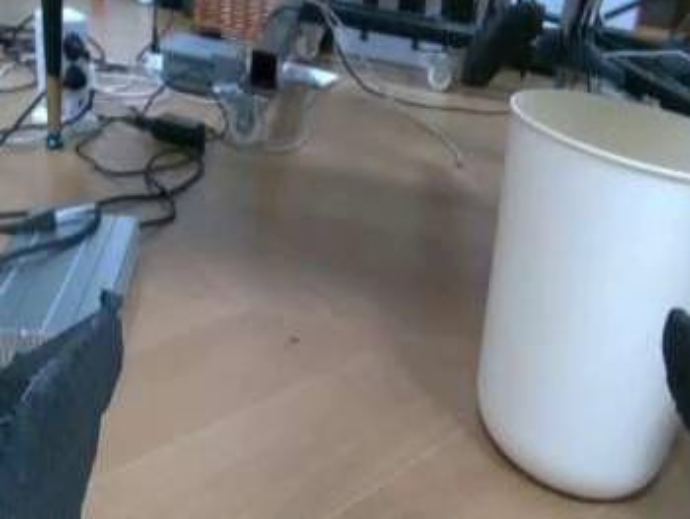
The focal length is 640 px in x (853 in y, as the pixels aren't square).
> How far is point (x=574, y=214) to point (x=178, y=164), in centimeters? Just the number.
80
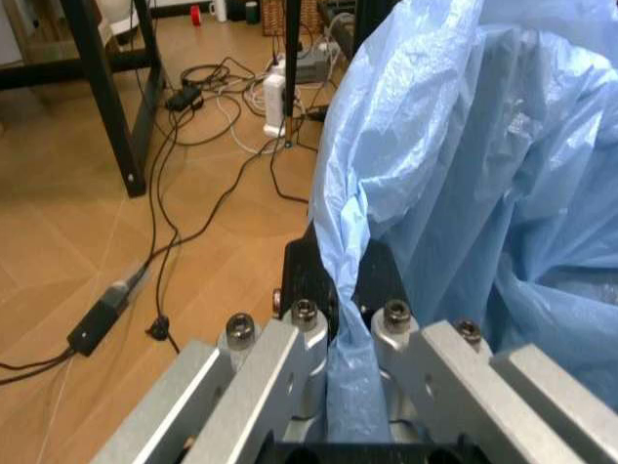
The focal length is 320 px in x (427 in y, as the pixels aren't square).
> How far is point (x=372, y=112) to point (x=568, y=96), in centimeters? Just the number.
9
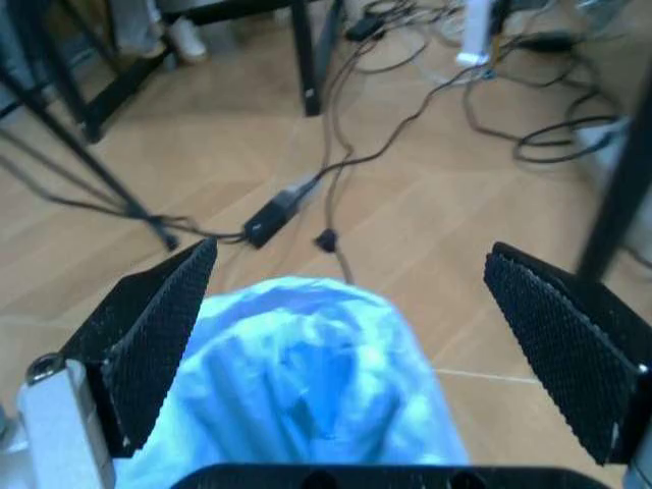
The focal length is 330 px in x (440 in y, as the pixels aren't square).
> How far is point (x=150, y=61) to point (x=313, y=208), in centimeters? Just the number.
122
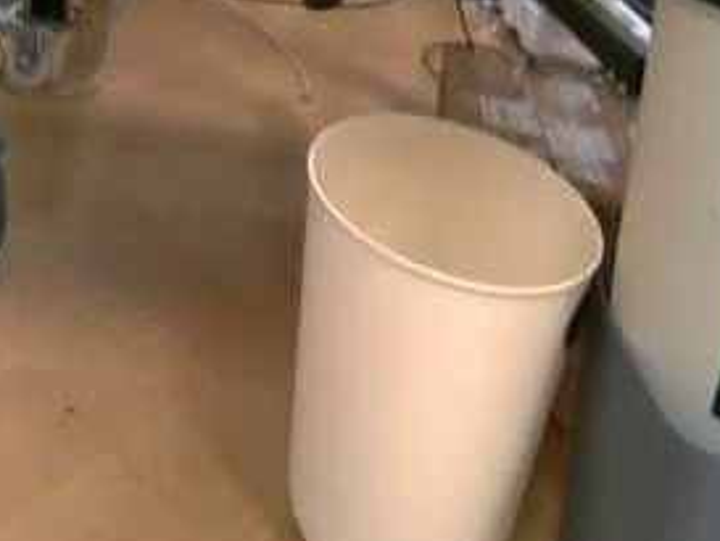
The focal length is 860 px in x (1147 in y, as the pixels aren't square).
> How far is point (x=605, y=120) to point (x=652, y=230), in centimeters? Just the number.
47
